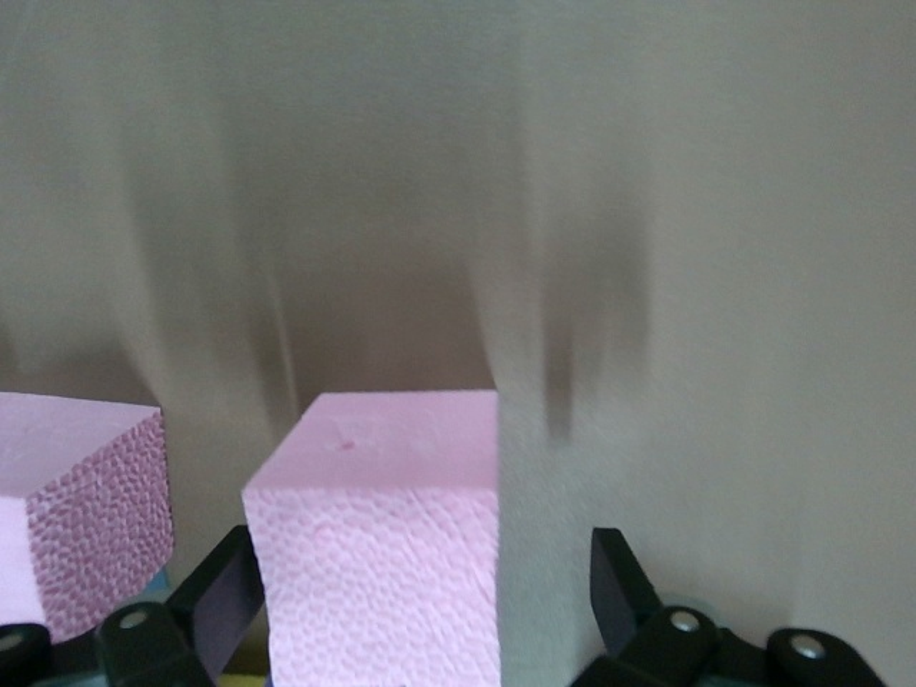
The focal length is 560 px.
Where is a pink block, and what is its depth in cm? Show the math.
Pixel: (374, 504)
Edges: (254, 540), (497, 538)
Size in pixels = √((497 - 254)² + (540 - 538)²) = 243 px
Physical size ≈ 5.6 cm
Distance = focal length × physical size / size in pixels = 560 × 5.6 / 243 = 12.9 cm
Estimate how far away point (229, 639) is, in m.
0.13
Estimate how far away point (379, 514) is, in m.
0.12
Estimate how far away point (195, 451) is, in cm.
19.5
